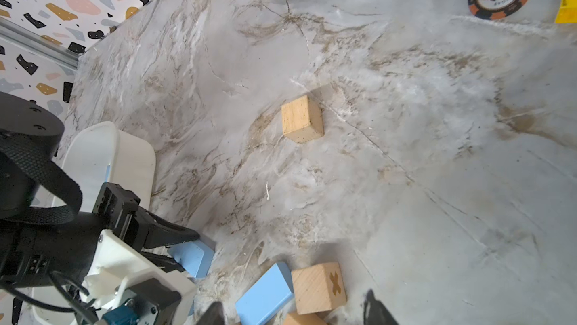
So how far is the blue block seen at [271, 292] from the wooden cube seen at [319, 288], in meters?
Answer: approx. 0.059 m
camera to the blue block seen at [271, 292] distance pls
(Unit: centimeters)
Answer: approx. 24.0 cm
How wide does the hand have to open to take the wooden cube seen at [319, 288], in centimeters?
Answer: approx. 4.0 cm
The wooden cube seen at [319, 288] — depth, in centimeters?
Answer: approx. 20.2 cm
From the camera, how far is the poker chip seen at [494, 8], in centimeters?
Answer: approx. 20.8 cm
